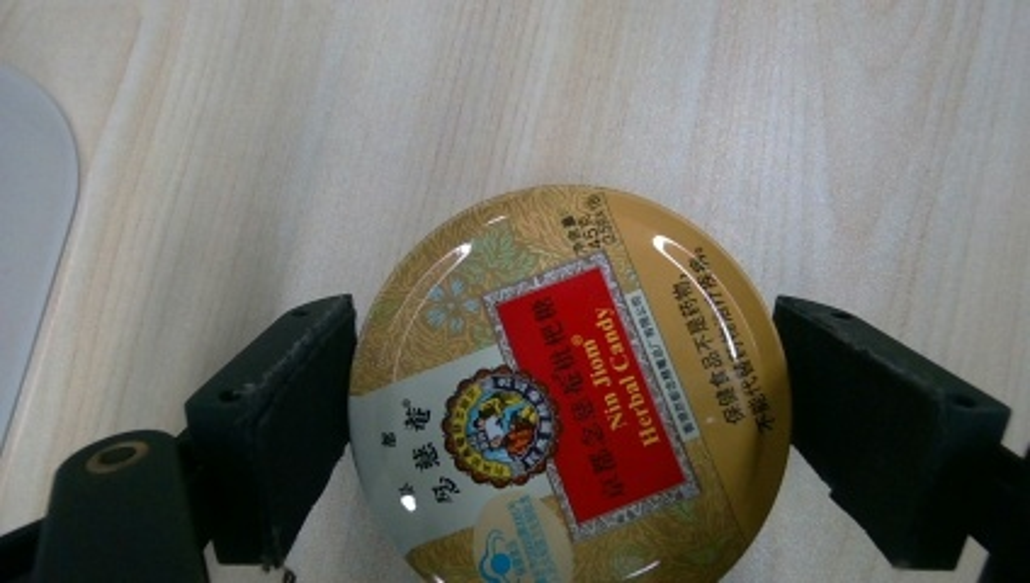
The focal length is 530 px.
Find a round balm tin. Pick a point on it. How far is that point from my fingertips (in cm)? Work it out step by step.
Where the fingertips would meet: at (560, 326), depth ≈ 11.4 cm
Round balm tin: at (569, 389), depth ≈ 8.3 cm
Ahead = object depth - fingertip depth = 8.3 - 11.4 = -3.1 cm
Right of the fingertips ≈ -0.1 cm
Down from the fingertips ≈ 0.8 cm
Distance = √(ahead² + right² + down²) = √((-3.1)² + (-0.1)² + 0.8²) = 3.2 cm
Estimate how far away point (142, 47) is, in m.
0.115
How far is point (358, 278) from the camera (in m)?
0.109
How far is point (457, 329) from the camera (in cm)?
8.4
